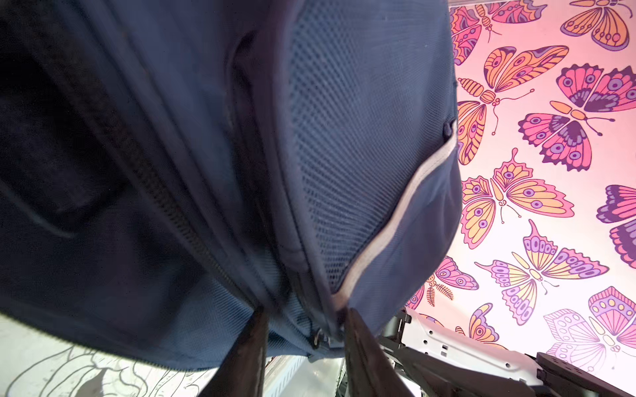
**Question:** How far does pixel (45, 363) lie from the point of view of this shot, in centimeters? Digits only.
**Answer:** 10.0

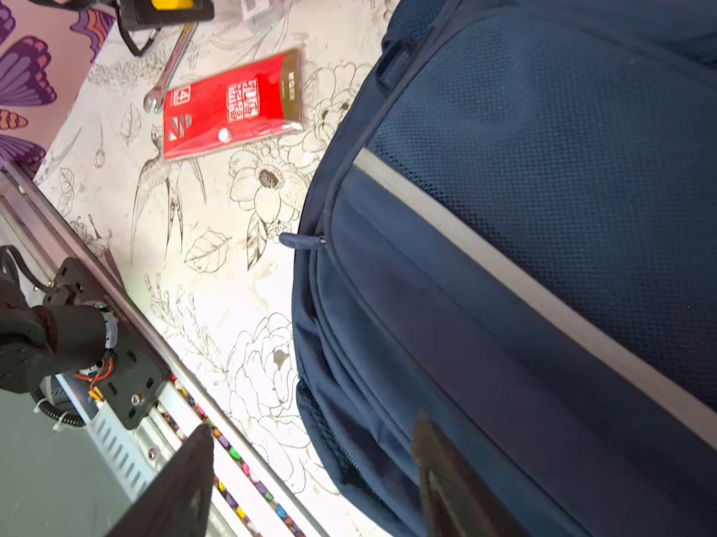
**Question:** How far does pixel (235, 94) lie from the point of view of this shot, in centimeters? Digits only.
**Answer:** 31.4

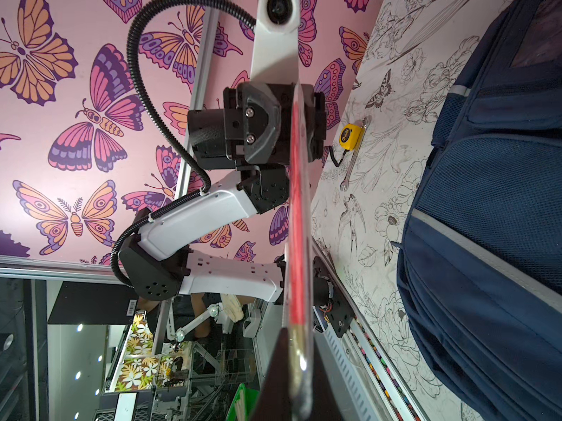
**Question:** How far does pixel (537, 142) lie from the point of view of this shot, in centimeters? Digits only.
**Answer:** 18.9

